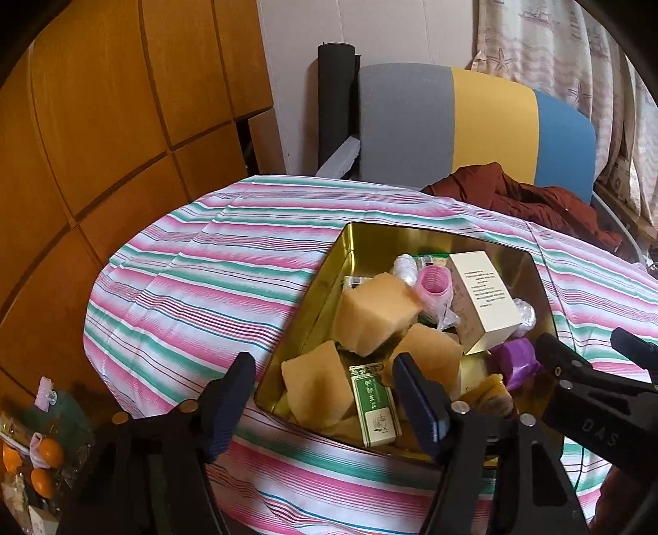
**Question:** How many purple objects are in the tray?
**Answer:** One

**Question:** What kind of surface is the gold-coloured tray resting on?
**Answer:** A table with a striped cloth

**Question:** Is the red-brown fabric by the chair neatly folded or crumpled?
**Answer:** Crumpled

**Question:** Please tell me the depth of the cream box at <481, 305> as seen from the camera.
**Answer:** 200 millimeters

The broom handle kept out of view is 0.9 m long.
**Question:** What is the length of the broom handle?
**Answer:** The broom handle is 0.9 m long.

